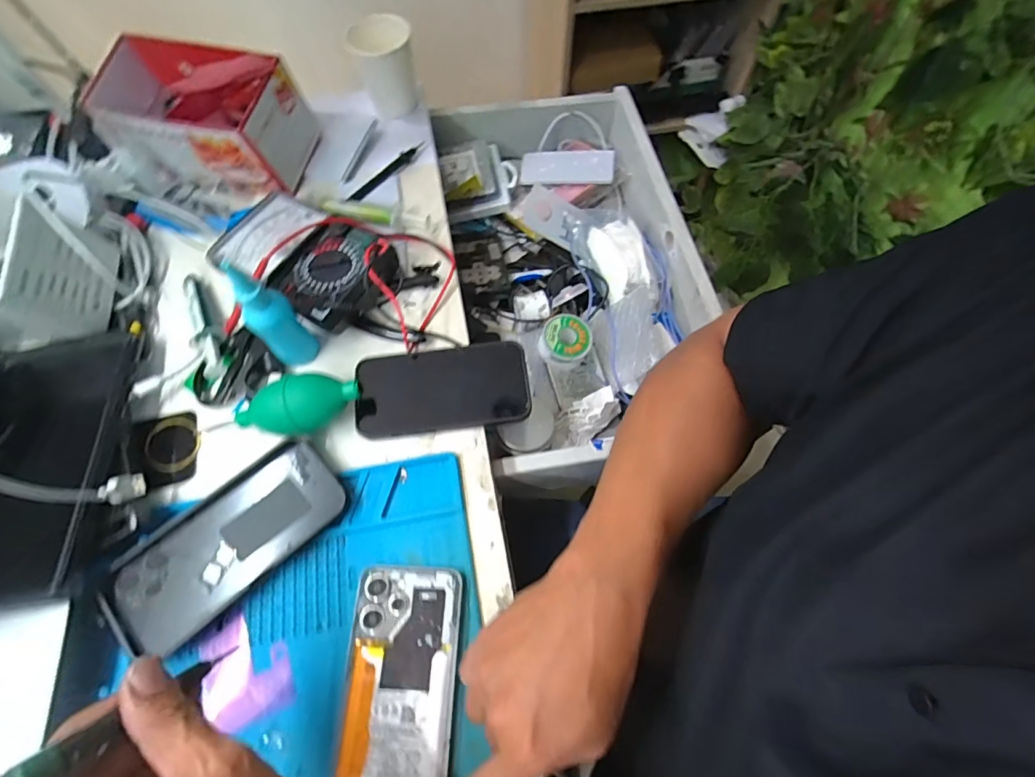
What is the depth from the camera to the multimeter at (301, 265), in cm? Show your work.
Opposite edges: (241, 218), (379, 301)
Physical span across the line of sight ≈ 15.2 cm
Span in the image = √((379 − 241)² + (301 − 218)²) = 161 px
Focal length ≈ 490 px
Depth = focal length × physical span ÷ span in the image = 490 × 15.2 ÷ 161 = 46.3 cm
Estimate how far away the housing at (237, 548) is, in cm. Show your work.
Opposite edges: (115, 636), (328, 465)
Physical span across the line of sight ≈ 20.8 cm
Span in the image = √((328 − 115)² + (636 − 465)²) = 273 px
Depth = focal length × physical span ÷ span in the image = 490 × 20.8 ÷ 273 = 37.3 cm
